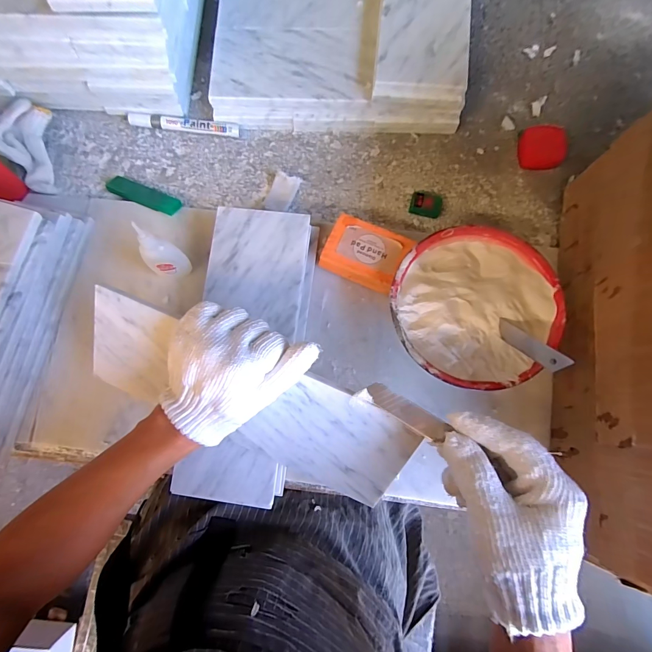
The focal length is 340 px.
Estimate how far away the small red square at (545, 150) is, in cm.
42.0
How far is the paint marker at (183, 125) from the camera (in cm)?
44.8
